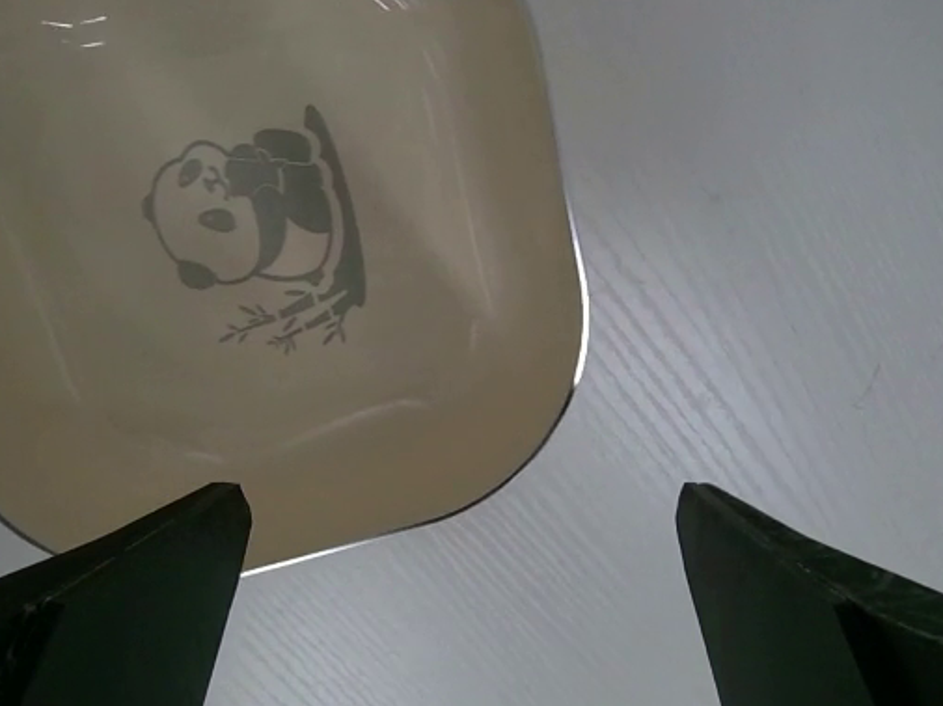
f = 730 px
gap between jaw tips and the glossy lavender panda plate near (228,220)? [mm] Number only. 92
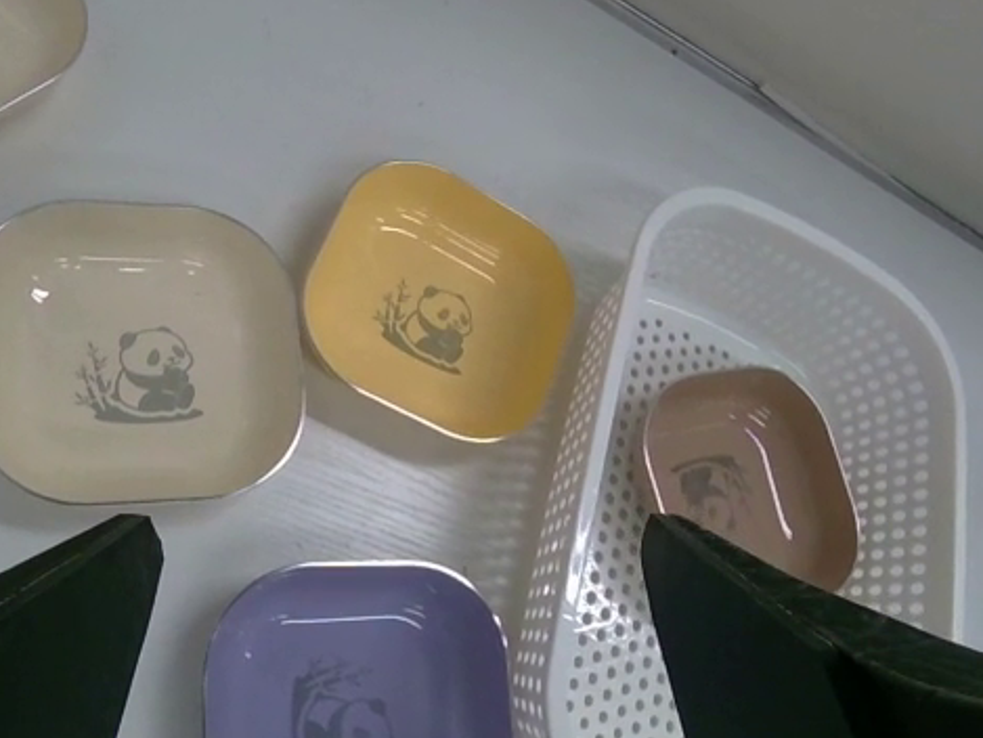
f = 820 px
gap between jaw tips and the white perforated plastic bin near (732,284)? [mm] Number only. 431
